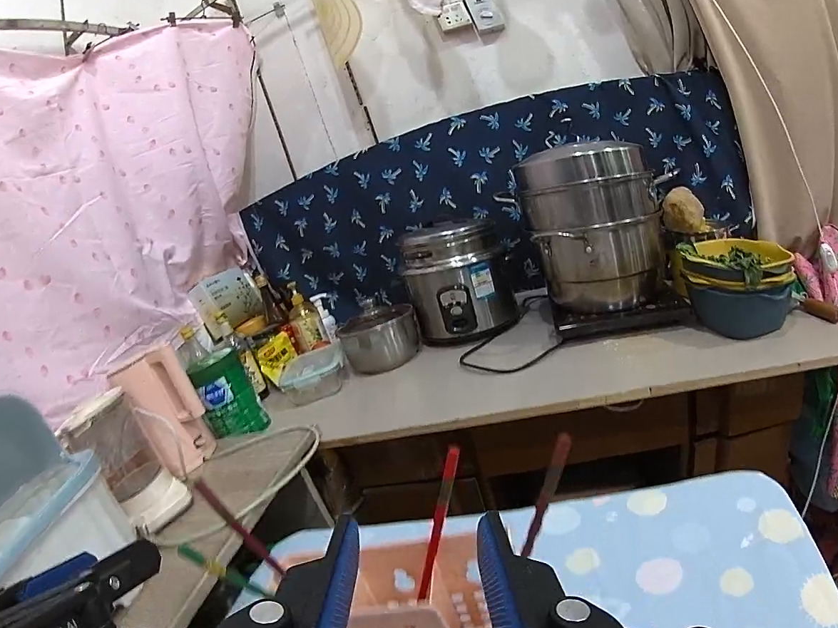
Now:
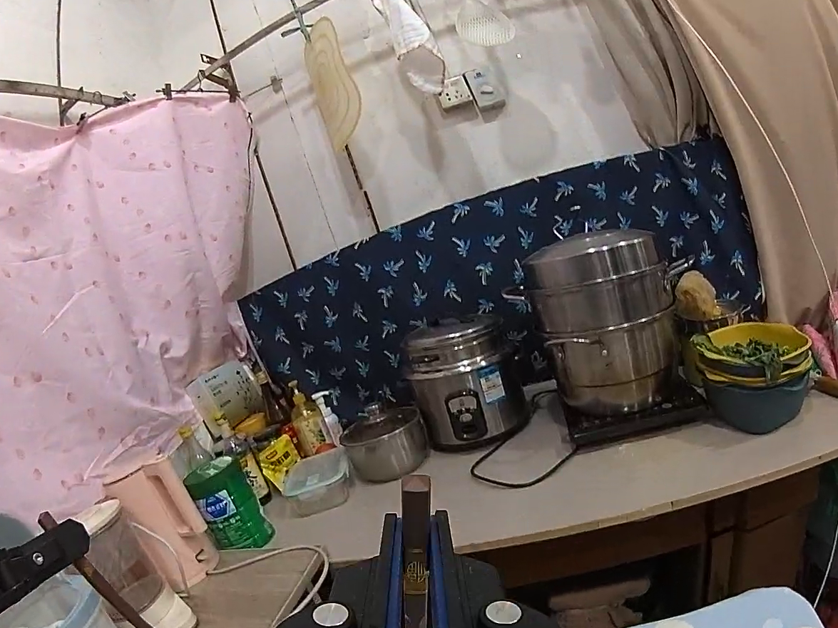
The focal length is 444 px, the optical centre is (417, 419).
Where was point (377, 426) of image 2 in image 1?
[371, 320]
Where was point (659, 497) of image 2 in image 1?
[638, 383]
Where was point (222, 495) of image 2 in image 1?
[221, 382]
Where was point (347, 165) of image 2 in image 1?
[348, 82]
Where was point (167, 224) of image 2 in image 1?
[172, 140]
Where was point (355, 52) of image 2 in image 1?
out of view
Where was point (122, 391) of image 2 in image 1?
[127, 293]
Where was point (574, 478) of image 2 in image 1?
[558, 366]
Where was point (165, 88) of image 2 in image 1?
[170, 16]
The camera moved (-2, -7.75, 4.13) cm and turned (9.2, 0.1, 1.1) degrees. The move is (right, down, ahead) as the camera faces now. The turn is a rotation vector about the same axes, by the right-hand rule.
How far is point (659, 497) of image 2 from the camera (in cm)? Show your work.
In image 1: (638, 383)
Lens distortion: too large to triangulate
Estimated depth ≈ 58.0 cm
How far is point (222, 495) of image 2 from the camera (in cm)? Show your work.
In image 1: (221, 382)
Lens distortion: too large to triangulate
Estimated depth ≈ 77.4 cm
